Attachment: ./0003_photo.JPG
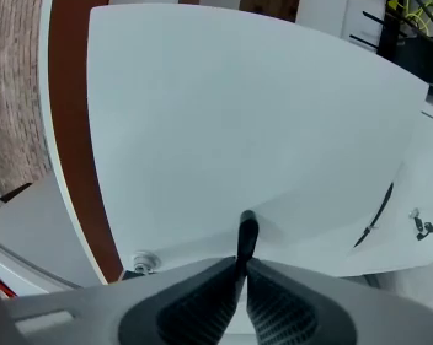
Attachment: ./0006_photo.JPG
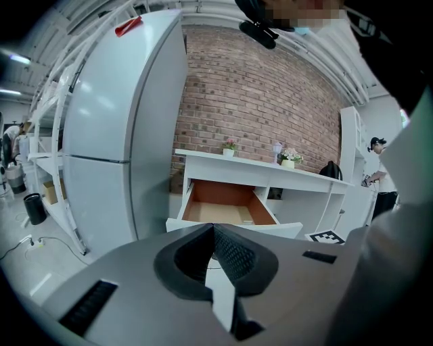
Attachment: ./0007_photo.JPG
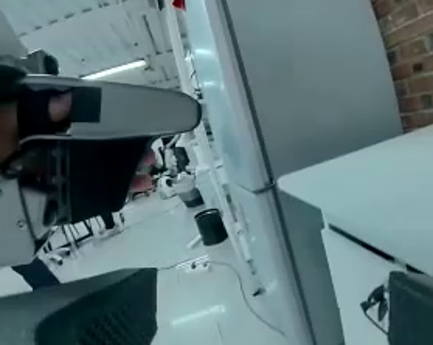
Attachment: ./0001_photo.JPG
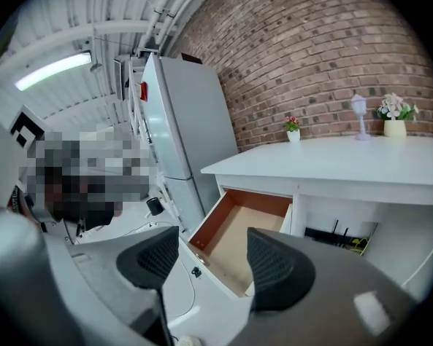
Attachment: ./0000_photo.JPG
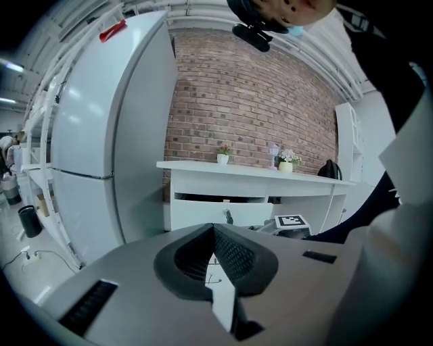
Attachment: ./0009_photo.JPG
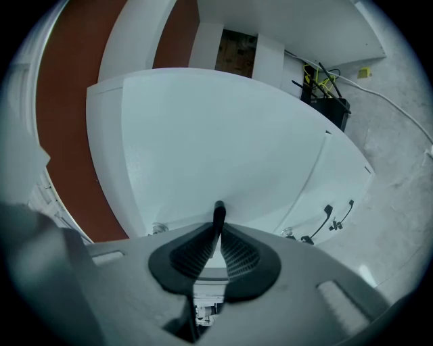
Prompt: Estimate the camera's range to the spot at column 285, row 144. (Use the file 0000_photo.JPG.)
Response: It's about 0.909 metres away.

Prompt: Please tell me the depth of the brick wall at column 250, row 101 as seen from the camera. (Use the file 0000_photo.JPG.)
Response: It's about 0.816 metres away.

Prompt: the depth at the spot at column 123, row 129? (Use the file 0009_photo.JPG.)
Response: Depth: 0.069 metres.

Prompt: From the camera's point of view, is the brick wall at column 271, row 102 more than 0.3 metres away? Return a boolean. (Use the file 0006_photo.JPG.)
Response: True

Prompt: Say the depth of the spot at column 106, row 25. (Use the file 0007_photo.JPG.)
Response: 3.000 metres, roughly.

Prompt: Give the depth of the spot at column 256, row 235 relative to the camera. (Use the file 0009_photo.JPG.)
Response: The depth is 0.071 metres.

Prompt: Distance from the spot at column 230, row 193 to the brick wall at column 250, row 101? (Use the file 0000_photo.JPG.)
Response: 0.932 metres or so.

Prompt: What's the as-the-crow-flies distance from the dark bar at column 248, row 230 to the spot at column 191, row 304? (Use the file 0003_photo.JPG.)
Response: My estimate is 0.048 metres.

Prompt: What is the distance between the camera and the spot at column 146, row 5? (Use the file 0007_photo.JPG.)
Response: It's roughly 2.778 metres from the lens.

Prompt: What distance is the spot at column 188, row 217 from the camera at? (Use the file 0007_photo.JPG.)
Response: Maybe 3.021 metres.

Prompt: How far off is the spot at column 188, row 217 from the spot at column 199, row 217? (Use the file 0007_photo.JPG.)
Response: Approximately 1.012 metres.

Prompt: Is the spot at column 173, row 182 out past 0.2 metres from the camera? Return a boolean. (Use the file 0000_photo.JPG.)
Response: True

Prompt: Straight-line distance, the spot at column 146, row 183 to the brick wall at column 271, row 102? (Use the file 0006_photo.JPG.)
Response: Estimated: 1.263 metres.

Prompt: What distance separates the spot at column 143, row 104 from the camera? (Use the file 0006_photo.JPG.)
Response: Roughly 0.303 metres from the viewpoint.

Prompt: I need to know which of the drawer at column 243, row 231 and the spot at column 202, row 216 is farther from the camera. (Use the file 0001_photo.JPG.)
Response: The spot at column 202, row 216 is further away.

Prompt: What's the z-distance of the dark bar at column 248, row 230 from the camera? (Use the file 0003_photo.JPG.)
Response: That's 0.100 metres.

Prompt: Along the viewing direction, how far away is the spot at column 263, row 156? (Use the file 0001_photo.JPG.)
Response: Estimated at 0.428 metres.

